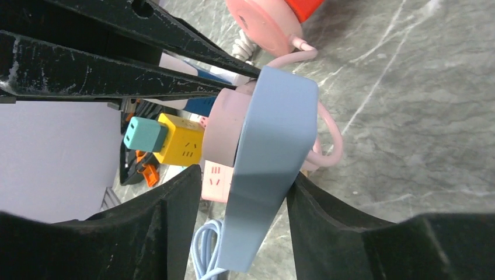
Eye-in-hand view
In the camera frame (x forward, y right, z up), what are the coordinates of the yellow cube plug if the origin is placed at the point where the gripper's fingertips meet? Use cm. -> 21.8, -9.9, -0.2
